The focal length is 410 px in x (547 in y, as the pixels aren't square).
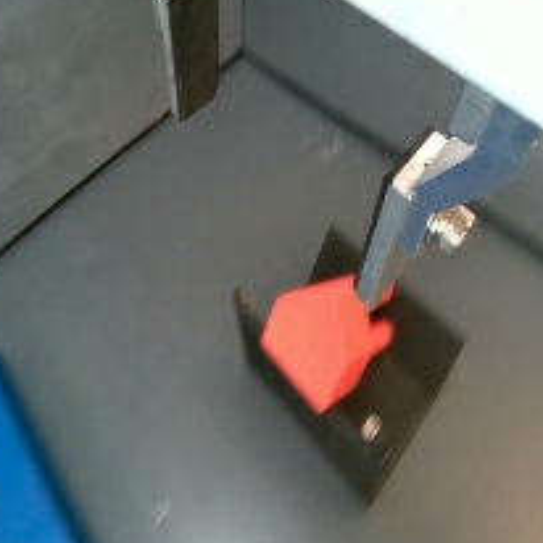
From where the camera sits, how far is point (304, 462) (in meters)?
0.296

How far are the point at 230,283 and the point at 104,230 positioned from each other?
145mm

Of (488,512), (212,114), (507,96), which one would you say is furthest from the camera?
(212,114)

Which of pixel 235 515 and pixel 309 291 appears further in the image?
pixel 235 515

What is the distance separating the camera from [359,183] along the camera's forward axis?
0.416m

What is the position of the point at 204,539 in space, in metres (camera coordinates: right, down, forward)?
(-0.045, 0.135, 0.276)

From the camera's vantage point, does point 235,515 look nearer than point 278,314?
No

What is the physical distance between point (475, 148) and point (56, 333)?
36.2 cm

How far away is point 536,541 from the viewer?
0.871ft

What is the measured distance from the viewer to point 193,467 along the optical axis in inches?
11.74

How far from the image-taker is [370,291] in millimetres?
129

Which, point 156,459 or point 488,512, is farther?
point 156,459

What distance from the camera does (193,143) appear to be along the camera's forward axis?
0.463m

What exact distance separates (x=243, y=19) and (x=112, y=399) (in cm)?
38.9

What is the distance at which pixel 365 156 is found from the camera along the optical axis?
433 mm

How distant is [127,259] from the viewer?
0.391m

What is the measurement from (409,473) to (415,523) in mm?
24

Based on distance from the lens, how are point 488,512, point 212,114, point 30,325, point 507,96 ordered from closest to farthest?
point 507,96 → point 488,512 → point 30,325 → point 212,114

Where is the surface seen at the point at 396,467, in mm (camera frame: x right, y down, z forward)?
(86, 102, 291)

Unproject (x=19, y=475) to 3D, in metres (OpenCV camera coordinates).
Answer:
(-0.159, 0.097, 0.252)

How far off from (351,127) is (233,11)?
20.0 cm

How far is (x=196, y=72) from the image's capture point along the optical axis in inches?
6.14

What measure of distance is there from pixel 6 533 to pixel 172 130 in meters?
0.342
